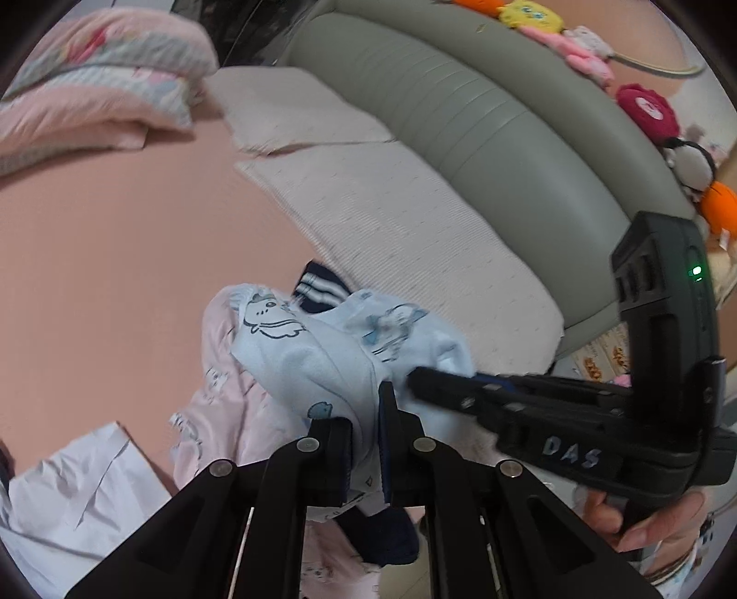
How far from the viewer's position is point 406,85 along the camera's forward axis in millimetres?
587

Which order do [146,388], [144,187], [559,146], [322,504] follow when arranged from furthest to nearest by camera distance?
[559,146], [144,187], [146,388], [322,504]

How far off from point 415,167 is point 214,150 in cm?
45.7

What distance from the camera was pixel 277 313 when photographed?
111 millimetres

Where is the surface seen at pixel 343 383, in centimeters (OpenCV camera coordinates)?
(-0.8, 2.5, 10.4)

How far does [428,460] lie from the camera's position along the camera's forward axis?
67 millimetres

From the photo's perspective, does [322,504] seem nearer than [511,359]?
Yes

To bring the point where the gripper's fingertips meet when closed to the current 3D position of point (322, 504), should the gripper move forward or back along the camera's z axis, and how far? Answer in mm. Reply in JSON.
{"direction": "back", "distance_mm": 64}

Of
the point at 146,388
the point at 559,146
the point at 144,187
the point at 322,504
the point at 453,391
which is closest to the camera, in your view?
the point at 322,504

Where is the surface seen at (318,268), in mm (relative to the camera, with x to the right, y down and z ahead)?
(-68, -68, 404)

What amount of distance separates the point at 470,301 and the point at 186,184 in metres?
0.527

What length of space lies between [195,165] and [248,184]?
0.404 ft

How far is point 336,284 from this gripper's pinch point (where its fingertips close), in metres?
0.279

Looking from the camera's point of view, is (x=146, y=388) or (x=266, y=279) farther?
(x=266, y=279)

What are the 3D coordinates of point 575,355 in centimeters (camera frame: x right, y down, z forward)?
(55.4, 10.6, 59.8)

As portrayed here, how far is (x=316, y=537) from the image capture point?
189 mm

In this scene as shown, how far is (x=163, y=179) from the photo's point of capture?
0.365 meters

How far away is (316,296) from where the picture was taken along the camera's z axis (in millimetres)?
378

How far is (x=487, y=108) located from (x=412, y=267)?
18.95 inches

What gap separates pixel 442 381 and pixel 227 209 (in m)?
0.431

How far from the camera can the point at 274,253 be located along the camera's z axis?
40.5cm

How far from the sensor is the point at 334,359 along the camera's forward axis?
4.24 inches

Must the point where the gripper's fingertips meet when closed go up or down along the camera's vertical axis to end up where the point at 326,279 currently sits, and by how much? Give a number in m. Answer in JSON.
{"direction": "up", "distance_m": 0.086}

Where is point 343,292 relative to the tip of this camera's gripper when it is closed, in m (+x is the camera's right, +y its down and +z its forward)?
(-0.031, -0.066, 0.261)

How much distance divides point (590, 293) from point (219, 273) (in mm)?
722

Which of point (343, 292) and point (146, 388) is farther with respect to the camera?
point (343, 292)

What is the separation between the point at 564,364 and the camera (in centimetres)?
58.7
